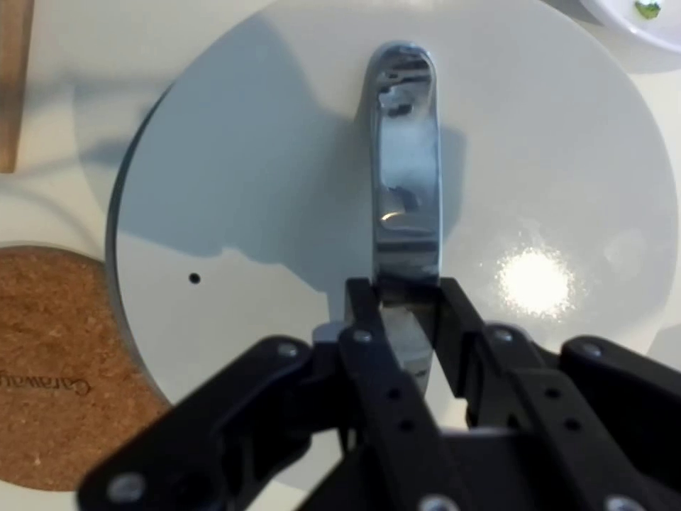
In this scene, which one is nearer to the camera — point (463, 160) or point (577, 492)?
point (577, 492)

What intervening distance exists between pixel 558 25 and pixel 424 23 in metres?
0.044

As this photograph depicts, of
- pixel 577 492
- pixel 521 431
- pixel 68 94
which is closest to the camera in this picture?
pixel 577 492

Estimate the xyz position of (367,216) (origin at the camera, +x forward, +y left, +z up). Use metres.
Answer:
(0.186, -0.009, 0.014)

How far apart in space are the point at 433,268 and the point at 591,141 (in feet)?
0.246

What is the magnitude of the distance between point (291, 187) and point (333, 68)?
0.042 metres

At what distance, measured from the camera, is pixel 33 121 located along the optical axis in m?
0.290

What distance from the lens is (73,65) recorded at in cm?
28.2

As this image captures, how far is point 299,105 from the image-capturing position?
17.4 cm

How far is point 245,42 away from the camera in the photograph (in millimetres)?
166

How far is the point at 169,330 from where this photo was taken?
192 mm

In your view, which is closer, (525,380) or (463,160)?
(525,380)

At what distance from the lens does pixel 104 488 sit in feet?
0.256

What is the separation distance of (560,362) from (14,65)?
303 millimetres

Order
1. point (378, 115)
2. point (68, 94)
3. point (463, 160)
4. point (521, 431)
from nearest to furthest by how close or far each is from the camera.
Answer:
point (521, 431) < point (378, 115) < point (463, 160) < point (68, 94)

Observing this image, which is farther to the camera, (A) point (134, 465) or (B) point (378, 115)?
(B) point (378, 115)

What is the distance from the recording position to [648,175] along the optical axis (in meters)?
0.191

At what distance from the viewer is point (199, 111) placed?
0.564 feet

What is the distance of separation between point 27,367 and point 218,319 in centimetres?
21.3

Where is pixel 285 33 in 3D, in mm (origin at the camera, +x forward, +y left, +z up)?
(166, 18, 71)

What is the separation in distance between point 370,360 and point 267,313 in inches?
3.40

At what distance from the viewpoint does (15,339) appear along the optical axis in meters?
0.320

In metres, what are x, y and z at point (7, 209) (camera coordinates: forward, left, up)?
(0.305, 0.203, 0.028)
